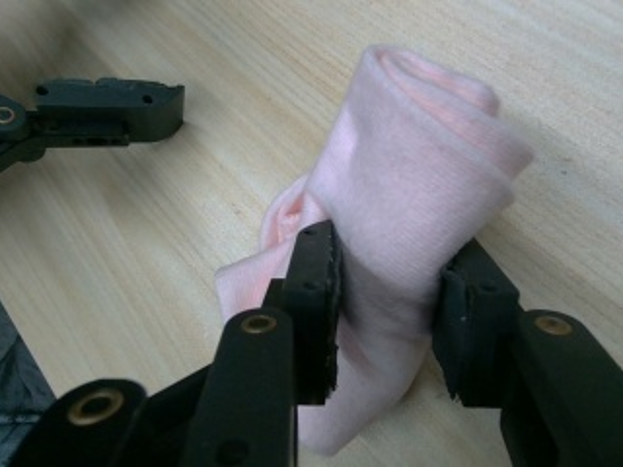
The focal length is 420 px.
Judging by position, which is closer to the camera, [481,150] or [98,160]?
[481,150]

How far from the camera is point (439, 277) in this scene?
0.262 ft

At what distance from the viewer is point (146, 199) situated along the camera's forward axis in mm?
157

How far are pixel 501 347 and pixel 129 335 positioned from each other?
0.13m

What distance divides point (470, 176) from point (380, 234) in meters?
0.02

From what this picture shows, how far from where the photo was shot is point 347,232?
0.287 ft

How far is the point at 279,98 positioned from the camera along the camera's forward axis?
5.48 inches

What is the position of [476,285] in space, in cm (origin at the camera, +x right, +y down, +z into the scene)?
(2.7, 0.9, 6.8)

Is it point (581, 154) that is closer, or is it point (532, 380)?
point (532, 380)

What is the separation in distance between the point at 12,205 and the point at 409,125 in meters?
0.18

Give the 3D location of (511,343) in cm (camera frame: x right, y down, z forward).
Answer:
(3.2, 1.8, 6.6)

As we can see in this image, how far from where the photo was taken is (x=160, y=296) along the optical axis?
0.15 meters

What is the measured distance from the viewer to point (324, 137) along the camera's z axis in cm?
13.1

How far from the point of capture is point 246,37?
5.82 inches

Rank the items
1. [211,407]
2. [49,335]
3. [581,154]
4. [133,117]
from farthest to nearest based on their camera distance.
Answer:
1. [49,335]
2. [133,117]
3. [581,154]
4. [211,407]

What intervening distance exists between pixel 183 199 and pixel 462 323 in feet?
0.36

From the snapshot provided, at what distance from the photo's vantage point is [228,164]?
144mm

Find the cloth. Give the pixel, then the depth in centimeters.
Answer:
[402, 183], 7.7 centimeters
